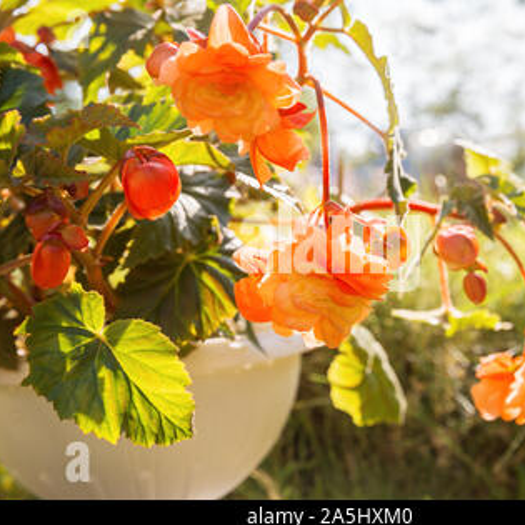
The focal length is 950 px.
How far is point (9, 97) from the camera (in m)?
0.691
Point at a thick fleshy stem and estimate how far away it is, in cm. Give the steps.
Location: (324, 142)
Edge pixels: (315, 79), (325, 222)
Span in pixels = sqrt((325 - 315)**2 + (222 - 79)**2) = 143 px
Physical span ~ 8.5 cm
Distance = focal length * physical span / span in pixels = 950 * 8.5 / 143 = 56.5 cm
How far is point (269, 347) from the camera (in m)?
0.788
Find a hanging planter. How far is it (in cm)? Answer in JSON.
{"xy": [155, 470], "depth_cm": 77.8}
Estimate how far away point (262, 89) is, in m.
0.503
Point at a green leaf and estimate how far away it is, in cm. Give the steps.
Location: (107, 372)
Edge pixels: (30, 317), (190, 432)
Span in pixels = sqrt((190 - 30)**2 + (432 - 317)**2) = 197 px
Physical span ~ 12.5 cm
Distance = focal length * physical span / span in pixels = 950 * 12.5 / 197 = 60.3 cm
